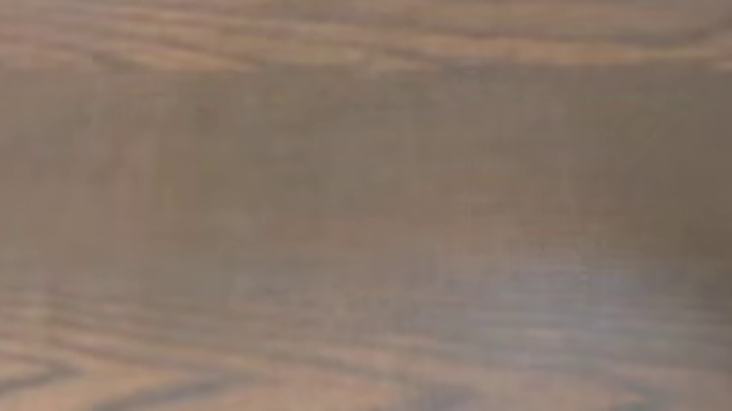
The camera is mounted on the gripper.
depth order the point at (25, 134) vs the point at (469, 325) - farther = the point at (25, 134)
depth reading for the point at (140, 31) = 53.4 cm
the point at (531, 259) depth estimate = 41.8 cm
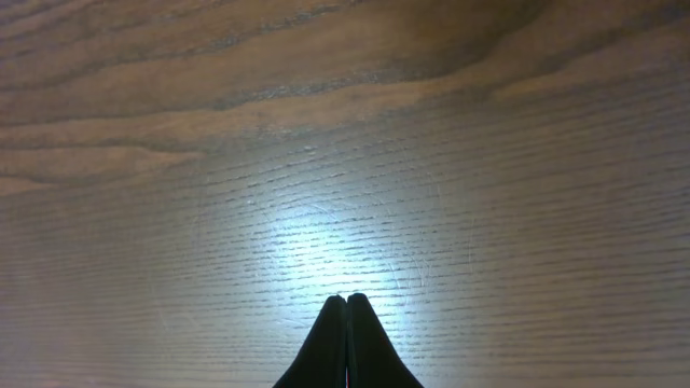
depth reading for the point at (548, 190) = 15.1 cm
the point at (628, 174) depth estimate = 14.2 cm
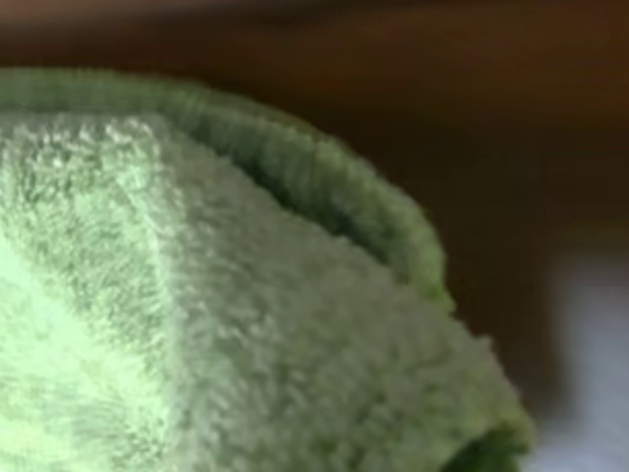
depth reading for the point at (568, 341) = 9.7 cm
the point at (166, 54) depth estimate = 10.9 cm
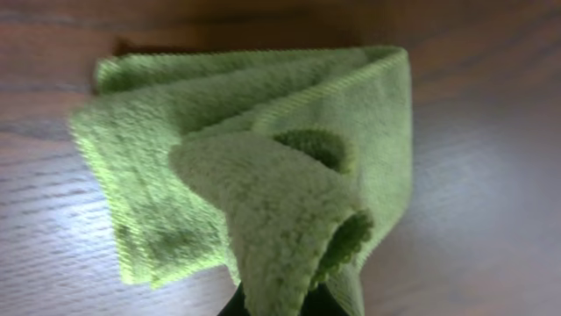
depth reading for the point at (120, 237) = 13.2 cm
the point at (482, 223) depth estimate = 24.4 cm
